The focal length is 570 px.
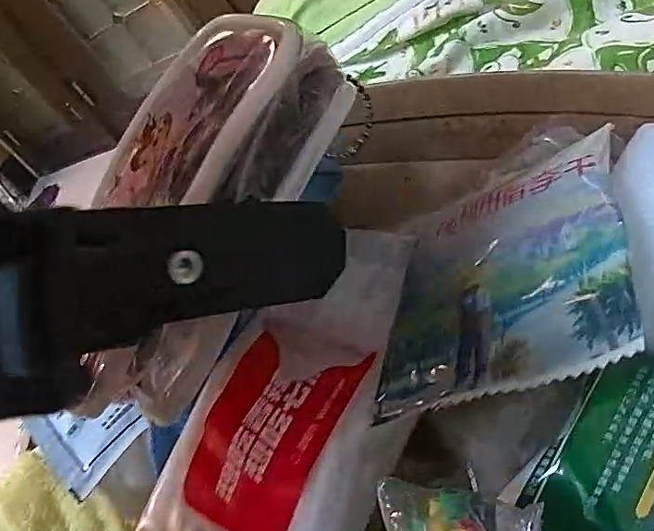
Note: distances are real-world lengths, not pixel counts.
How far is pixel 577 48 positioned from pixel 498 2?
0.089m

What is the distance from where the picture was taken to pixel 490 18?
258 millimetres

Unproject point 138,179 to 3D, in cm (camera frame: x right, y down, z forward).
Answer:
(-4.7, -2.3, 13.6)

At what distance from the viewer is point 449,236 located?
15.5 centimetres

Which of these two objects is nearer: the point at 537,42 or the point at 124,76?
the point at 537,42

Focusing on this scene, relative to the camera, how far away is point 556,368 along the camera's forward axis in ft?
0.336

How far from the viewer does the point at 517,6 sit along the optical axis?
9.74 inches

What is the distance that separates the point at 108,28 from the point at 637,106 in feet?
5.270

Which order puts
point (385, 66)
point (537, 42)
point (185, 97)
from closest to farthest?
point (185, 97) → point (537, 42) → point (385, 66)

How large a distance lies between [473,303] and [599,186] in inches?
1.66

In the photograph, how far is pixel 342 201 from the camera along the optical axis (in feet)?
0.753

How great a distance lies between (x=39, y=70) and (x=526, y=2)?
6.258ft

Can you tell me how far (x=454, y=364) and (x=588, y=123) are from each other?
0.311 feet

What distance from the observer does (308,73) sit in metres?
0.112

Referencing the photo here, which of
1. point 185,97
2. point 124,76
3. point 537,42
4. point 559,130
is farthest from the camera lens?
point 124,76

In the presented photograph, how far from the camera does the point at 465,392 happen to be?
0.117 metres

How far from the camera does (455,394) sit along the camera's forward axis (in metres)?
0.119

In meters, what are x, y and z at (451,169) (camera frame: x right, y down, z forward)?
(0.044, -0.037, 0.208)

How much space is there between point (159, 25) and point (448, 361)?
58.83 inches

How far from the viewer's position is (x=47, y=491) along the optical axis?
170mm

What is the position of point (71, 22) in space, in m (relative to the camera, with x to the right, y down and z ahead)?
(-0.773, -0.746, 1.458)
